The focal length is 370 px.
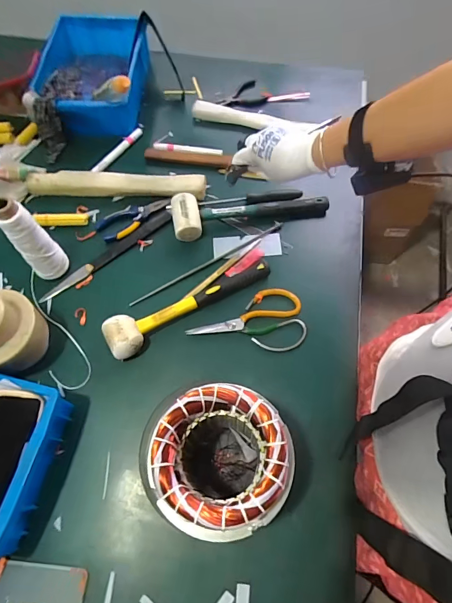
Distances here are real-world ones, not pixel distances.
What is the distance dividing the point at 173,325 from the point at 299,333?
0.202 metres

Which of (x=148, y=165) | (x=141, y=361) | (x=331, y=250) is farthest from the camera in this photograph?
(x=148, y=165)

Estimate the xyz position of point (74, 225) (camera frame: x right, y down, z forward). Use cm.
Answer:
(-27.9, -14.0, 68.2)

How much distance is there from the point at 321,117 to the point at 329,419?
68.9 cm

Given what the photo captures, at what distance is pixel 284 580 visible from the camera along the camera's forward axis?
0.461 m

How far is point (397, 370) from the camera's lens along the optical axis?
1.165ft

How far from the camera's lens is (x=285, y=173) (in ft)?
1.737

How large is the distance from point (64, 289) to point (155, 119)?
439mm

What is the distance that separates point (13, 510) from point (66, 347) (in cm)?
23.3

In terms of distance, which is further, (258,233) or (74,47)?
(74,47)

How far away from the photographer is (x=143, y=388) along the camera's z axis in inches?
22.63

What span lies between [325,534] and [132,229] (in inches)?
22.19

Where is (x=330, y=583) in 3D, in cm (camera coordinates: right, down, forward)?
(13.0, 34.9, 45.8)

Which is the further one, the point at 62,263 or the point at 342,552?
the point at 62,263

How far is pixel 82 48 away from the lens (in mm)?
862

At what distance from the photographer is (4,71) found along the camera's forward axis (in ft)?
3.043

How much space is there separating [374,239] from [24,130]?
4.305 feet

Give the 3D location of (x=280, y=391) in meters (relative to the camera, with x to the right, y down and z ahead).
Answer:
(0.085, 0.139, 0.574)

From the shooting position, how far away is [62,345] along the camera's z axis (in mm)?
592

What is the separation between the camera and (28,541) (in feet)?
1.548

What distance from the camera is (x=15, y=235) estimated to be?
0.521 m

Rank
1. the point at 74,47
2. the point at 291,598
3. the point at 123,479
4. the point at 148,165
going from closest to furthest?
the point at 291,598 < the point at 123,479 < the point at 148,165 < the point at 74,47

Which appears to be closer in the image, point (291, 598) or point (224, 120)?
point (291, 598)
